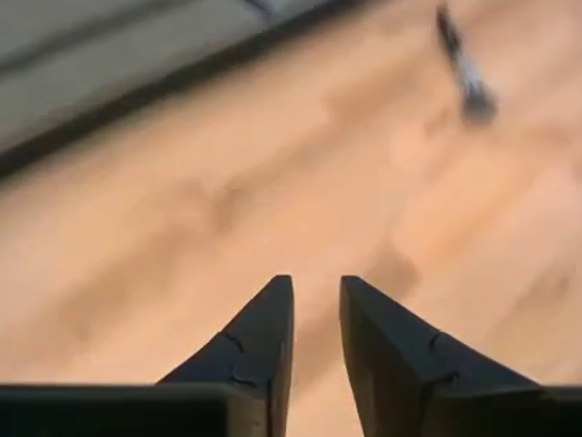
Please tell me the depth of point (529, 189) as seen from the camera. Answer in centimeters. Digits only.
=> 31.5
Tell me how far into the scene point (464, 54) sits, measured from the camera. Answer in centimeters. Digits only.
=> 39.4
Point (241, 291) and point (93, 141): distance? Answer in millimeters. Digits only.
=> 158
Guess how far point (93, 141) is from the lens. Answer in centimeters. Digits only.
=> 31.3
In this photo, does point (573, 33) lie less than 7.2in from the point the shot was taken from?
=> nope
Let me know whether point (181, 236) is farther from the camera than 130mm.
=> yep
